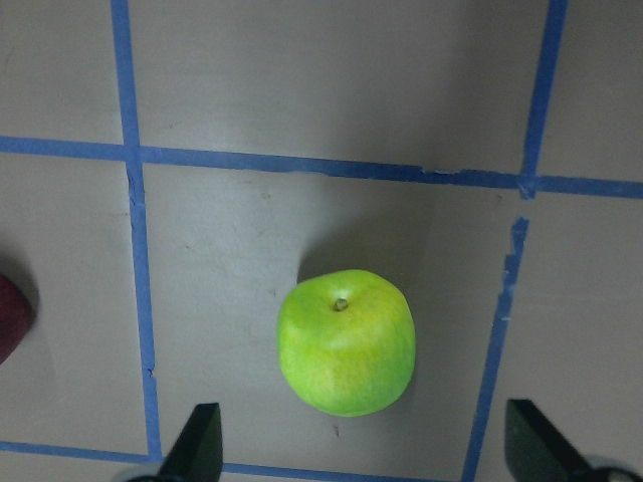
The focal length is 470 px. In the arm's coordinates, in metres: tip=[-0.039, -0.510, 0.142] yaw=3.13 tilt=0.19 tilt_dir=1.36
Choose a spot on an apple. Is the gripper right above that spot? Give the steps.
Apple: at (345, 321)
Going straight down, the gripper lands at: (354, 293)
Gap right in the image ≈ -0.005 m
Gap up in the image ≈ -0.008 m
Image right, in the arm's axes = (cos(yaw), sin(yaw)) = (cos(3.13), sin(3.13)) = (-1.000, 0.012)
Image up, in the arm's axes = (-sin(yaw), cos(yaw)) = (-0.012, -1.000)
Move = gap right × image right + gap up × image up = -0.005 × (-1.000, 0.012) + (-0.008) × (-0.012, -1.000) = (0.005, 0.008) m
Goal = tip + move = (-0.039, -0.510) + (0.005, 0.008) = (-0.034, -0.502) m
Length of the move = √(0.005² + 0.008²) = 0.009 m
Lined up (within 0.02 m)? 0.009 < 0.02, so yes
